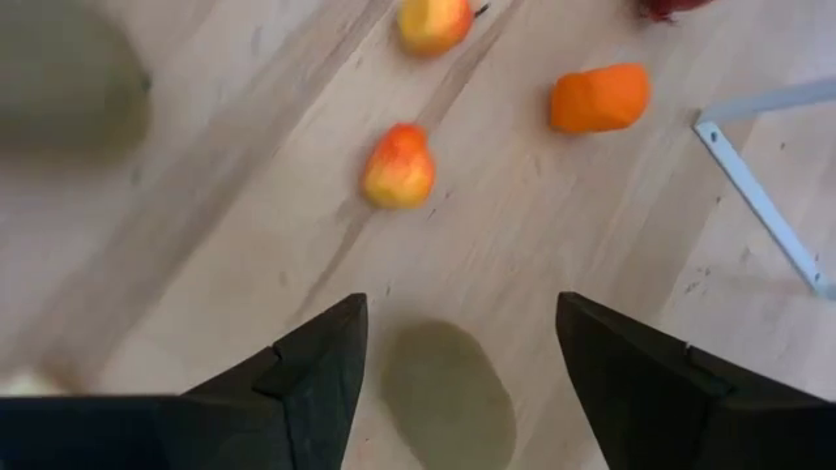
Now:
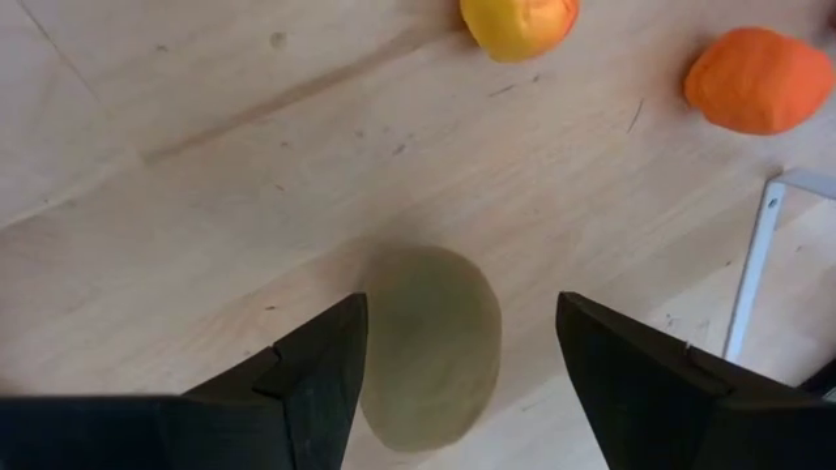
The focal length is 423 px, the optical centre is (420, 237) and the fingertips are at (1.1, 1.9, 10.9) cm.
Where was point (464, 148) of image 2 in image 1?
[431, 263]
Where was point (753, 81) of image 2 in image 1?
[588, 106]
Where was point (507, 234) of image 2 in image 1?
[502, 295]
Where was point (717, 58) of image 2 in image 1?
[559, 102]
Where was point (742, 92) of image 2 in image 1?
[588, 114]
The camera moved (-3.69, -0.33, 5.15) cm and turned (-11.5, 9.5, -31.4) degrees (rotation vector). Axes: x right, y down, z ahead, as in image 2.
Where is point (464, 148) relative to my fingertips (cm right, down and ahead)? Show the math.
Same point in image 1: (431, 263)
Lens distortion: small
Without the rotation = (431, 263) rotated by (11.5, -9.5, 31.4) degrees = (371, 164)
Shift in x = 371 - 464 = -93 px
Pixels from centre = 371 - 420 = -49 px
Depth = (focal length × move right - pixels from centre × move ahead) / shift = (423 × (-3.69) - (-49) × 5.15) / (-93) = (-1560.87 - (-252.35)) / (-93) = -1308.52 / (-93) = 14.1 cm
Right of the camera = (x - centre x) × depth / focal length = (464 - 420) × 14.1 / 423 = 1.5 cm
Down from the camera = (y - centre y) × depth / focal length = (148 - 237) × 14.1 / 423 = -3.0 cm
From the fingertips = (right, down, depth) - fingertips = (1.5, -3.0, 14.1) - (1.1, 1.9, 10.9) = (0.4, -4.9, 3.2) cm
Between the fingers? no
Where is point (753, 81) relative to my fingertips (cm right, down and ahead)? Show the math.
Same point in image 1: (588, 106)
Lens distortion: small
Without the rotation = (588, 106) rotated by (11.5, -9.5, 31.4) degrees = (587, 114)
Shift in x = 587 - 753 = -166 px
Pixels from centre = 587 - 420 = 167 px
Depth = (focal length × move right - pixels from centre × move ahead) / shift = (423 × (-3.69) - 167 × 5.15) / (-166) = (-1560.87 - 860.05) / (-166) = -2420.92 / (-166) = 14.6 cm
Right of the camera ≈ 11.6 cm
Down from the camera ≈ -5.5 cm
From the fingertips = (right, down, depth) - fingertips = (11.6, -5.5, 14.6) - (1.1, 1.9, 10.9) = (10.5, -7.4, 3.7) cm
Between the fingers? no
